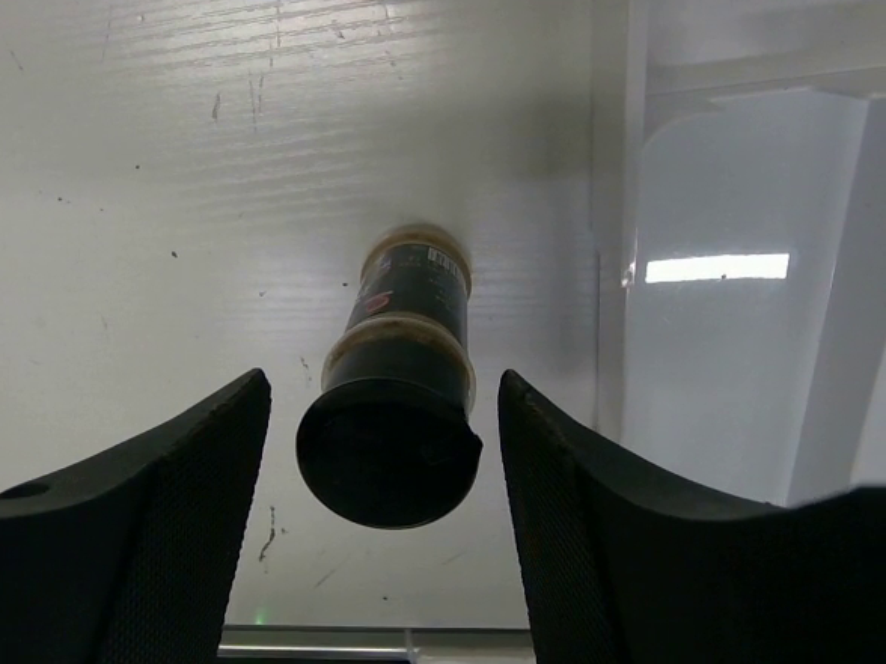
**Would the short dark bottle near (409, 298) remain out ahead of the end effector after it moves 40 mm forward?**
no

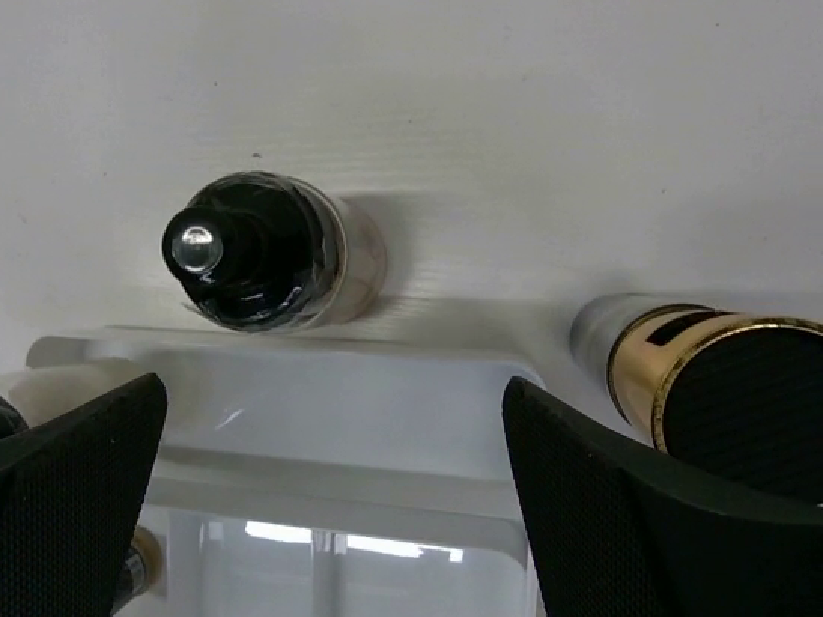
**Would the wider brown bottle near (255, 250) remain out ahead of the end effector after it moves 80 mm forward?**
no

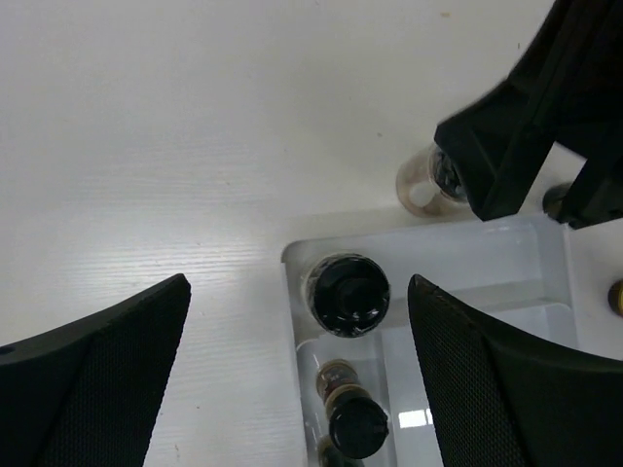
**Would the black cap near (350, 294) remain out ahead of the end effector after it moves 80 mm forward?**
no

